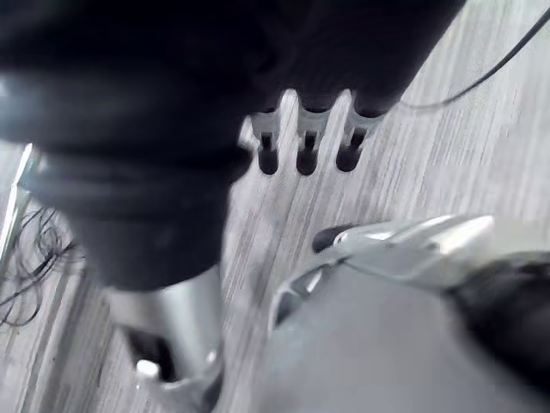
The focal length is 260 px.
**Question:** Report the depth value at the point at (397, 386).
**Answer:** 13.7 centimetres

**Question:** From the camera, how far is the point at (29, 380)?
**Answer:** 72.5 centimetres

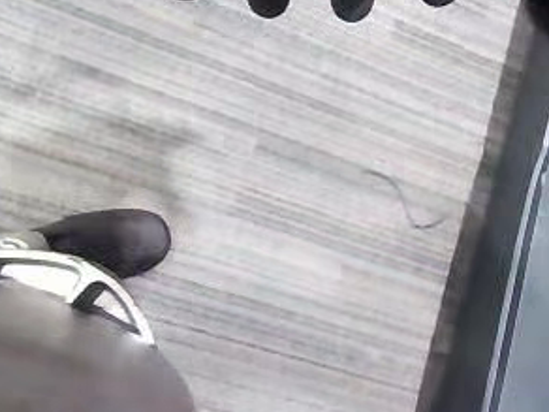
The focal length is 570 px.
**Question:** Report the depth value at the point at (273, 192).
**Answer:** 61.4 centimetres

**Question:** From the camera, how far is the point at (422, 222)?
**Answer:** 64.3 centimetres

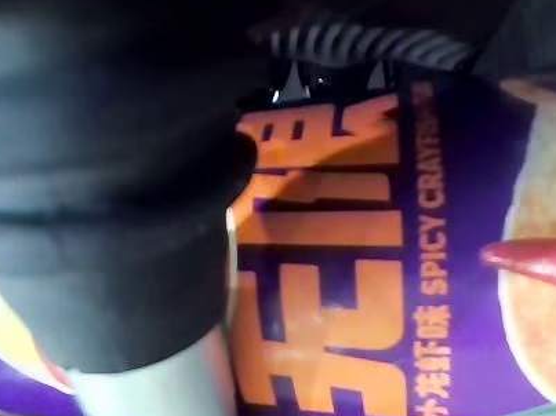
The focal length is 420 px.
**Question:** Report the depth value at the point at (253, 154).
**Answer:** 6.5 centimetres

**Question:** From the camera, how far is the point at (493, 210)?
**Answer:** 7.3 centimetres

